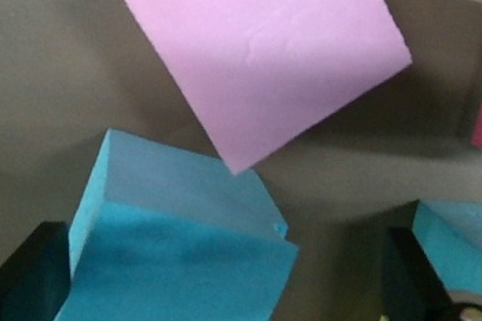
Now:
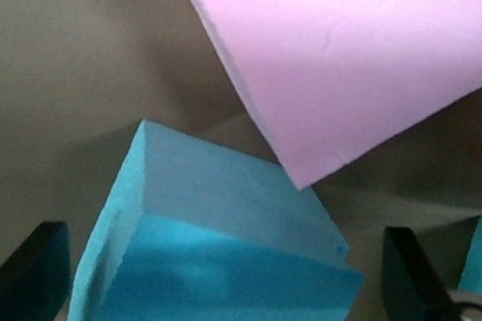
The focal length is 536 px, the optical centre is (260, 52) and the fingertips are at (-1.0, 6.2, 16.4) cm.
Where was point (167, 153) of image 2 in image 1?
[129, 156]
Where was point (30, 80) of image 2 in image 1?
[8, 99]
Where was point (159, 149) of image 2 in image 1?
[122, 152]
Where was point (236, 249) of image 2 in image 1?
[184, 228]
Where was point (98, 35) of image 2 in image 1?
[66, 57]
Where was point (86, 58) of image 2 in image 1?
[56, 78]
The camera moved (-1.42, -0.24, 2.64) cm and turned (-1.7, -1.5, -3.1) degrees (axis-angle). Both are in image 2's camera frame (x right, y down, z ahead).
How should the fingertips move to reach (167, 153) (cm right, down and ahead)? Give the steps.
Same point in image 1: (129, 156)
Lens distortion: small
With the camera's turn undone = (129, 156) rotated by (1.7, 1.5, 3.1) degrees = (139, 132)
Disparity in x = 139 - 167 = -28 px
Pixels from centre = 139 - 260 = -121 px
Depth = (focal length · move right - pixels from centre · move ahead) / disparity = (536 · (-1.42) - (-121) · 2.64) / (-28) = (-761.12 - (-319.44)) / (-28) = -441.68 / (-28) = 15.8 cm
Right of the camera = (x - centre x) · depth / focal length = (167 - 260) · 15.8 / 536 = -2.7 cm
Down from the camera = (y - centre y) · depth / focal length = (153 - 52) · 15.8 / 536 = 3.0 cm
From the fingertips = (right, down, depth) - fingertips = (-2.7, 3.0, 15.8) - (-1.0, 6.2, 16.4) = (-1.7, -3.2, -0.6) cm
Would closing now pinch that exact spot? no
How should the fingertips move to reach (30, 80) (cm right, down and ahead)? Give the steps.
Same point in image 1: (8, 99)
Lens distortion: small
With the camera's turn undone = (8, 99) rotated by (1.7, 1.5, 3.1) degrees = (24, 69)
Disparity in y = 69 - 80 = -11 px
Pixels from centre = 69 - 52 = 17 px
Depth = (focal length · move down - pixels from centre · move ahead) / disparity = (536 · (-0.24) - 17 · 2.64) / (-11) = (-128.64 - 44.88) / (-11) = -173.52 / (-11) = 15.8 cm
Right of the camera = (x - centre x) · depth / focal length = (30 - 260) · 15.8 / 536 = -6.8 cm
Down from the camera = (y - centre y) · depth / focal length = (80 - 52) · 15.8 / 536 = 0.8 cm
From the fingertips = (right, down, depth) - fingertips = (-6.8, 0.8, 15.8) - (-1.0, 6.2, 16.4) = (-5.8, -5.4, -0.6) cm
Would closing now pinch that exact spot? no
